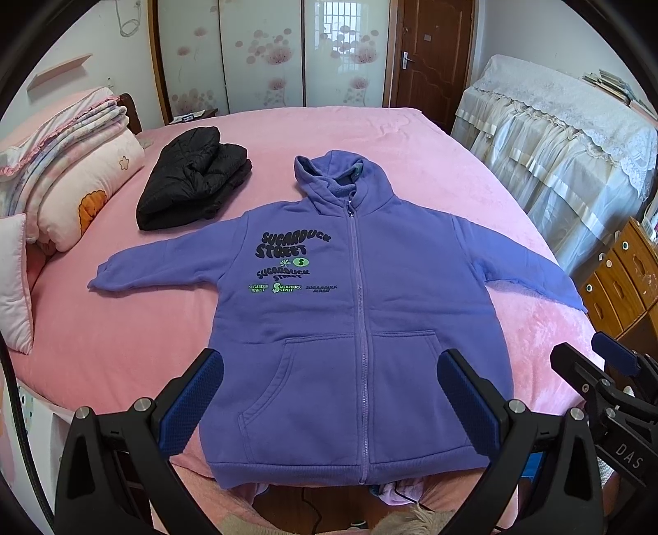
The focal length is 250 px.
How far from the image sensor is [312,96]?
164.8 centimetres

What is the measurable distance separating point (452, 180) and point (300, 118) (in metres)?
0.837

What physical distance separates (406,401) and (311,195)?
46.4cm

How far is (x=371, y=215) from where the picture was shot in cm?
52.8

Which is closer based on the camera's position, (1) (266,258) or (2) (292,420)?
(2) (292,420)

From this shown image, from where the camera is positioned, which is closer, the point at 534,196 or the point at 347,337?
the point at 347,337

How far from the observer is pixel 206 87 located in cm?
147.1

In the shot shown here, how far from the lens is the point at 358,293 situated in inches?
16.11

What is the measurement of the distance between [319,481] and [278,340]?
0.702 feet

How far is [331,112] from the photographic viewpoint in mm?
1154

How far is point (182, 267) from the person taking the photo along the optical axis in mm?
436

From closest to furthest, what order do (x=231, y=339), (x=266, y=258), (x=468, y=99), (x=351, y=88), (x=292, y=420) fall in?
(x=292, y=420)
(x=231, y=339)
(x=266, y=258)
(x=468, y=99)
(x=351, y=88)

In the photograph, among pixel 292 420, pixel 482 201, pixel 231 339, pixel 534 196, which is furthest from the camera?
pixel 534 196

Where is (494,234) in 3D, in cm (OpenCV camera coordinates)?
(39.2, -10.8, 49.9)

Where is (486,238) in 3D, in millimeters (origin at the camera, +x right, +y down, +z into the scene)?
(359, -95, 488)

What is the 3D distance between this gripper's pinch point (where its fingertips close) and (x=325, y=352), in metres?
0.230

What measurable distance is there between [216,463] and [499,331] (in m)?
0.482

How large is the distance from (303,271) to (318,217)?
14.5 centimetres

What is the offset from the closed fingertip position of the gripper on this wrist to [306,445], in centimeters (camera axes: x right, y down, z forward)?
(-2.7, 17.6, 14.3)

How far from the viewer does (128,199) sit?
2.130ft

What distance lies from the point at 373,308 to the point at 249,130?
1043 millimetres

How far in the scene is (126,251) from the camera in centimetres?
47.4

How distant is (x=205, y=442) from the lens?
0.862 feet

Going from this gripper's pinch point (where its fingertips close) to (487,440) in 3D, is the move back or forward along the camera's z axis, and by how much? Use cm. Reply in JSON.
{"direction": "back", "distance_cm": 7.3}

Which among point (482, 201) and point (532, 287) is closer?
point (532, 287)

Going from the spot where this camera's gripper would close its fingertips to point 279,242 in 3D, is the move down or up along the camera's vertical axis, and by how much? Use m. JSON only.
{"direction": "up", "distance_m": 0.108}

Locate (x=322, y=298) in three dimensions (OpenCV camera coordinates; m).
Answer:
(-0.009, 0.029, 0.403)
